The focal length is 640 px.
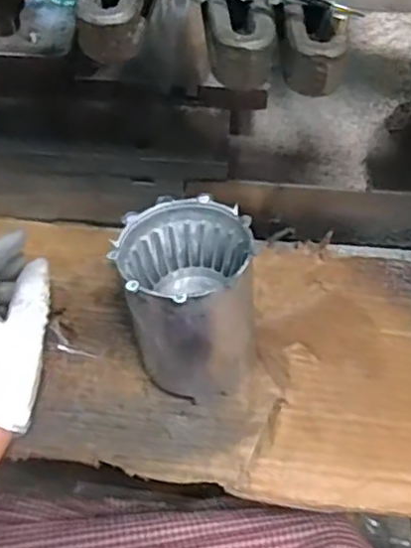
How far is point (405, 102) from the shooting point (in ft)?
1.95

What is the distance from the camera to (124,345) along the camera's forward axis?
0.53 m

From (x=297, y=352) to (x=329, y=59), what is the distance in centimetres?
27.3

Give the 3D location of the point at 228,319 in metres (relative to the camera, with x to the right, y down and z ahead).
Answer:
(0.016, 0.030, 0.430)

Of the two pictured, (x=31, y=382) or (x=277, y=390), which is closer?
(x=31, y=382)

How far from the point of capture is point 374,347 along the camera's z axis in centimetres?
51.2

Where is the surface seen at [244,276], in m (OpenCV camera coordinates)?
(0.026, 0.001, 0.416)

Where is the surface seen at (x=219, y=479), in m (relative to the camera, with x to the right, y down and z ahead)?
(0.011, 0.145, 0.469)

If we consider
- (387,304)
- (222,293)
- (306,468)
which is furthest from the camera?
(387,304)

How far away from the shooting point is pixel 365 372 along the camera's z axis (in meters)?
0.50

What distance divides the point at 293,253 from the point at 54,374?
225 millimetres

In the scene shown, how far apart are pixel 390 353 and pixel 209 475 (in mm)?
169

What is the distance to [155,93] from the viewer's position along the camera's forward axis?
0.52m

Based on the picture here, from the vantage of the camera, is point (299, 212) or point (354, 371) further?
point (299, 212)

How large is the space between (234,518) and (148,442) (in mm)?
249

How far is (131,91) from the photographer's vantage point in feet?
1.71

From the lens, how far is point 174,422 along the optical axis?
48.4 centimetres

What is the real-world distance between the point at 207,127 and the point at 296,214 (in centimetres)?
12.1

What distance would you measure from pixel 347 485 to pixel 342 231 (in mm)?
237

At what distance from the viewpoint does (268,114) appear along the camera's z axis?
589mm

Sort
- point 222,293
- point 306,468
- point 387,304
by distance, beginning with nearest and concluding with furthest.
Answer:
point 222,293 < point 306,468 < point 387,304

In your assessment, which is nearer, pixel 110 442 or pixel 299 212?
pixel 110 442

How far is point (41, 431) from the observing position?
0.49 m
